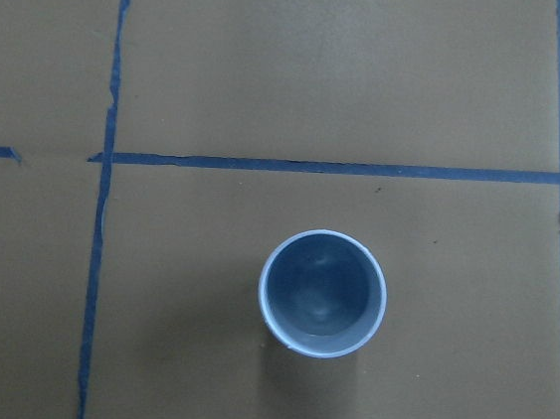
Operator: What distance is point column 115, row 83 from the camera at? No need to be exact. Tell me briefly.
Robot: 0.42m.
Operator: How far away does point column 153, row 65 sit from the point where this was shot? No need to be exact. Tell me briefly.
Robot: About 0.42m.
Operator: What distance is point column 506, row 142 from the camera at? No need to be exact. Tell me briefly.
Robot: Estimated at 0.39m.
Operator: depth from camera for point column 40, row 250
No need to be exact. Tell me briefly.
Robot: Its depth is about 0.41m.
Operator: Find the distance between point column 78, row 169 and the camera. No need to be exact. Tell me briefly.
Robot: I'd estimate 0.42m.
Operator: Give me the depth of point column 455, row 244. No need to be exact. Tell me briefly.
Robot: 0.39m.
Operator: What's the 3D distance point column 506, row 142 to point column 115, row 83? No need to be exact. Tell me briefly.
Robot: Around 0.35m, point to point.
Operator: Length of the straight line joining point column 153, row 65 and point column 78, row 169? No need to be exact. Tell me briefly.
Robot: Estimated: 0.12m.
